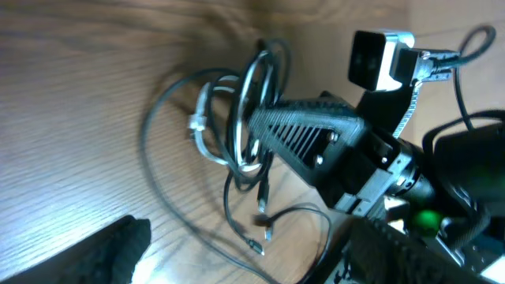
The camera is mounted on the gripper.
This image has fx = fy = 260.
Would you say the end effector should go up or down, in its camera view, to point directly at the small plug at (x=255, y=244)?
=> Down.
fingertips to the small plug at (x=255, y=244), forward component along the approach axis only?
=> 16.4 cm.
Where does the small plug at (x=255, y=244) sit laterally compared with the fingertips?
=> 0.1 cm right.
